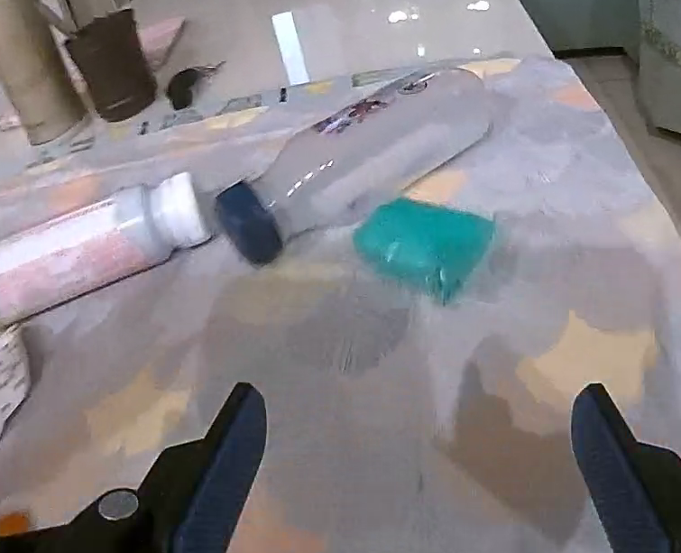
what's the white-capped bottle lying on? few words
On the patterned cloth
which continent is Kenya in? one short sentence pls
Kenya is in Africa.
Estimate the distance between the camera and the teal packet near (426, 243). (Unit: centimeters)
22.8 centimeters, roughly.
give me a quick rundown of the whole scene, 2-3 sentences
A table is covered with a pale cloth printed with shapes, including yellowish stars. Two bottles lie on their sides near a small teal packet, with a brown tube and a dark brown cup-like item toward the back left. Two dark gripper fingers reach in from the bottom of the frame.
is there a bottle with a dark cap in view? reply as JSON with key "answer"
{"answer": "yes"}
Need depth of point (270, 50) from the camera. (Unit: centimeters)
51.4 centimeters.
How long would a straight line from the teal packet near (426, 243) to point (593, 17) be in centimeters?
Best guess: 108.2 centimeters.
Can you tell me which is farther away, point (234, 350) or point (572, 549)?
The farther one is point (234, 350).
